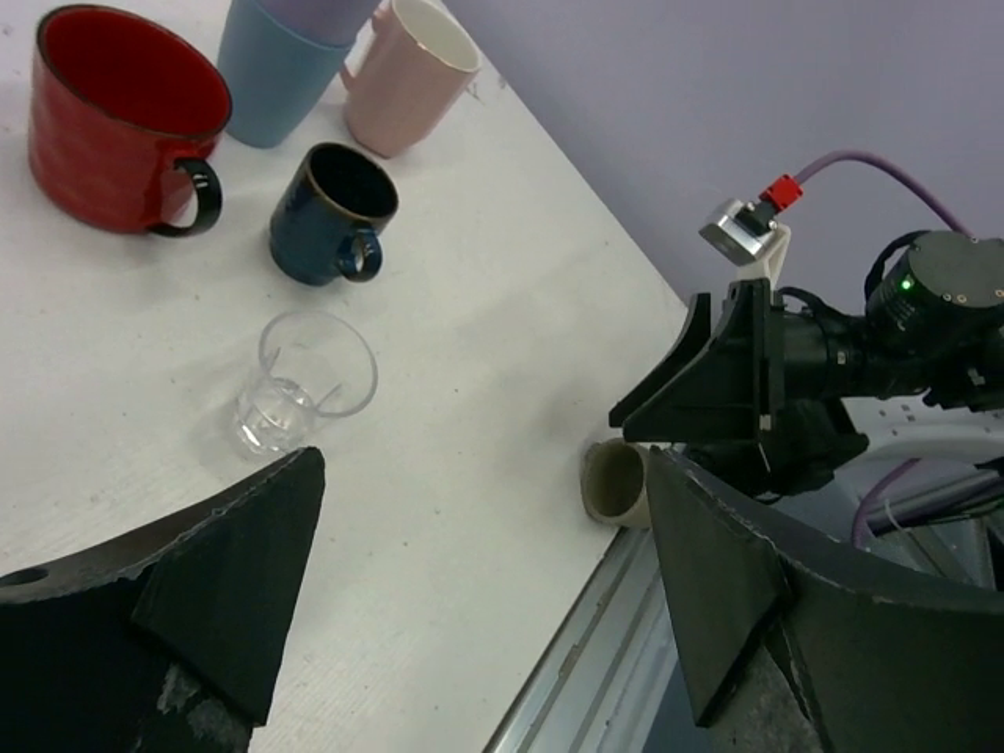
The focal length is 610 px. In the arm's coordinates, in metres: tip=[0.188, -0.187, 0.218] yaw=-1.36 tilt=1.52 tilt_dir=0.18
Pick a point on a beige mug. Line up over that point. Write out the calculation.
Beige mug: at (419, 61)
Spot straight below the gripper: (219, 663)
Error right in the picture ≈ 0.000 m
Error up in the picture ≈ 0.407 m
Picture right, in the arm's axes = (cos(yaw), sin(yaw)) = (cos(-1.36), sin(-1.36)) = (0.209, -0.978)
Picture up, in the arm's axes = (-sin(yaw), cos(yaw)) = (0.978, 0.209)
Move = error right × picture right + error up × picture up = 0.000 × (0.209, -0.978) + 0.407 × (0.978, 0.209) = (0.398, 0.085) m
Target = tip + move = (0.188, -0.187) + (0.398, 0.085) = (0.586, -0.102) m
Length of the move = √(0.398² + 0.085²) = 0.407 m
Already lined up (within 0.02 m)? 0.407 ≥ 0.02, so no
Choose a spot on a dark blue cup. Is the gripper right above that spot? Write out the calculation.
Dark blue cup: at (322, 196)
Spot straight below the gripper: (219, 663)
Error right in the picture ≈ -0.033 m, after correcting for the viewing angle (in raw pixels, the point is right of the landing spot)
Error up in the picture ≈ 0.235 m
Picture right, in the arm's axes = (cos(yaw), sin(yaw)) = (cos(-1.36), sin(-1.36)) = (0.209, -0.978)
Picture up, in the arm's axes = (-sin(yaw), cos(yaw)) = (0.978, 0.209)
Move = error right × picture right + error up × picture up = -0.033 × (0.209, -0.978) + 0.235 × (0.978, 0.209) = (0.223, 0.081) m
Target = tip + move = (0.188, -0.187) + (0.223, 0.081) = (0.411, -0.106) m
Length of the move = √(0.223² + 0.081²) = 0.237 m
Lined up (within 0.02 m)? 0.237 ≥ 0.02, so no
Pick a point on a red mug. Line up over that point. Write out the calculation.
Red mug: at (130, 105)
Spot straight below the gripper: (219, 663)
Error right in the picture ≈ -0.143 m
Error up in the picture ≈ 0.276 m
Picture right, in the arm's axes = (cos(yaw), sin(yaw)) = (cos(-1.36), sin(-1.36)) = (0.209, -0.978)
Picture up, in the arm's axes = (-sin(yaw), cos(yaw)) = (0.978, 0.209)
Move = error right × picture right + error up × picture up = -0.143 × (0.209, -0.978) + 0.276 × (0.978, 0.209) = (0.240, 0.198) m
Target = tip + move = (0.188, -0.187) + (0.240, 0.198) = (0.428, 0.011) m
Length of the move = √(0.240² + 0.198²) = 0.311 m
Already lined up (within 0.02 m)? 0.311 ≥ 0.02, so no
